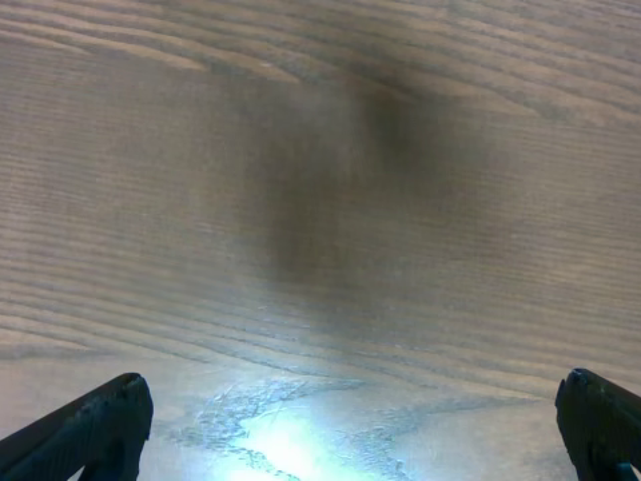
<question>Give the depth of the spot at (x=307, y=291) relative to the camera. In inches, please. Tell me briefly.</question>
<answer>Maybe 10.4 inches.</answer>
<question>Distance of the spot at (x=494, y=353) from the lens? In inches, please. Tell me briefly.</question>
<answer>About 10.1 inches.</answer>
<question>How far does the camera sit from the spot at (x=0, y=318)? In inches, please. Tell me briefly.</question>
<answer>10.5 inches or so.</answer>
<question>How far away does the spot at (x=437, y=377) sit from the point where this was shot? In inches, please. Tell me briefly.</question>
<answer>The camera is 10.0 inches from the spot at (x=437, y=377).</answer>
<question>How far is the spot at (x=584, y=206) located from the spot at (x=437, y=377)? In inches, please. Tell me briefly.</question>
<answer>5.7 inches or so.</answer>
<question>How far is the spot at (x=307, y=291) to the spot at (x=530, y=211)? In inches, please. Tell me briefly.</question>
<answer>They're about 5.9 inches apart.</answer>
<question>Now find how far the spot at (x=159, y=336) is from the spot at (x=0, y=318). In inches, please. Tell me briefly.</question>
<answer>approx 3.6 inches</answer>
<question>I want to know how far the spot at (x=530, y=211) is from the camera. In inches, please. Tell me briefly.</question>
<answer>That's 10.5 inches.</answer>
